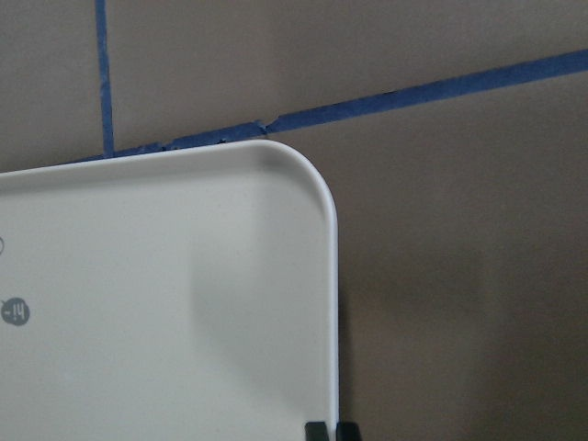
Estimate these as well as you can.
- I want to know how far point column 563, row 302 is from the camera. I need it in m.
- 0.198 metres
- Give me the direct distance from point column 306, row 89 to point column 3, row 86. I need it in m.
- 0.296 metres
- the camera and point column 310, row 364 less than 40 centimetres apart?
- yep
